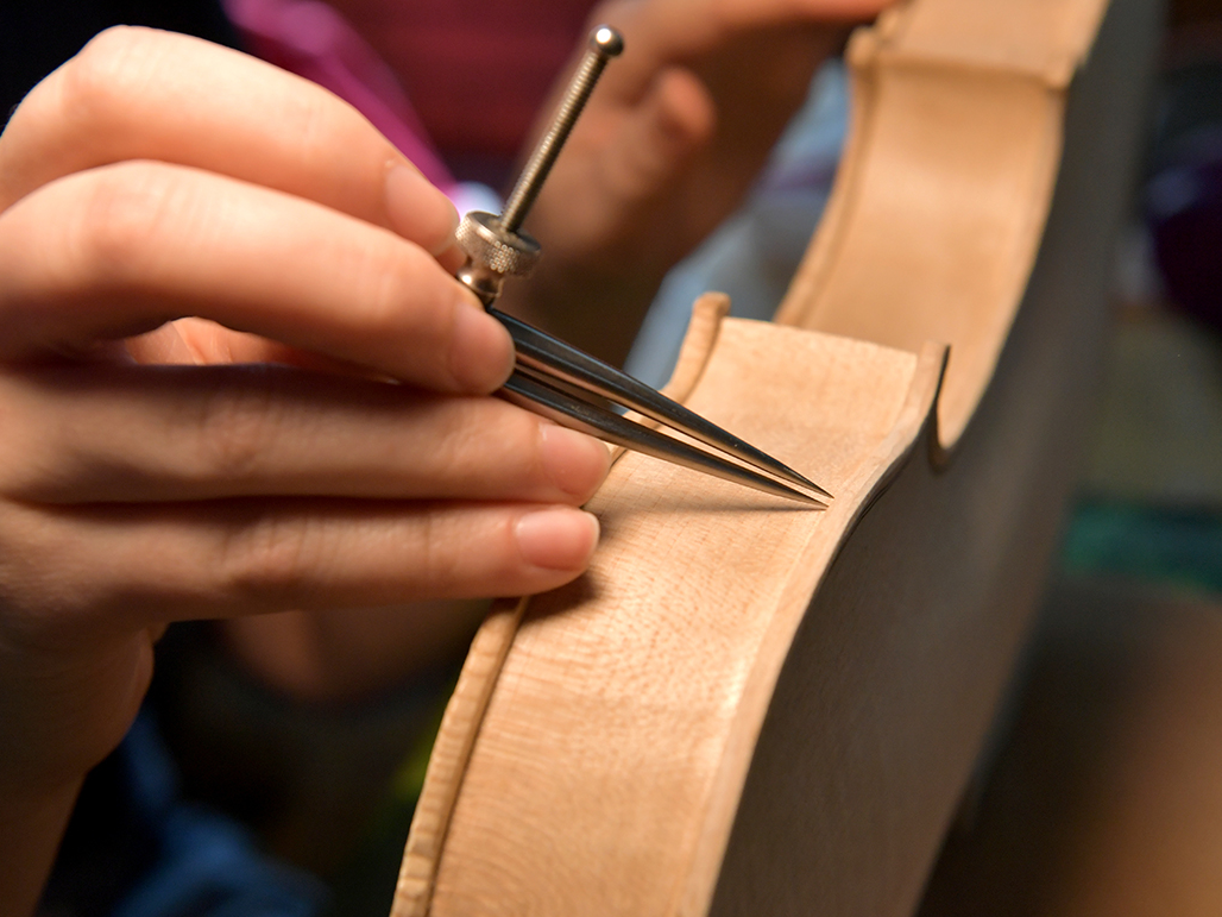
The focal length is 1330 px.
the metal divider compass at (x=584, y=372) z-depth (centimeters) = 16.7
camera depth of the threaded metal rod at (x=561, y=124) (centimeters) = 15.6
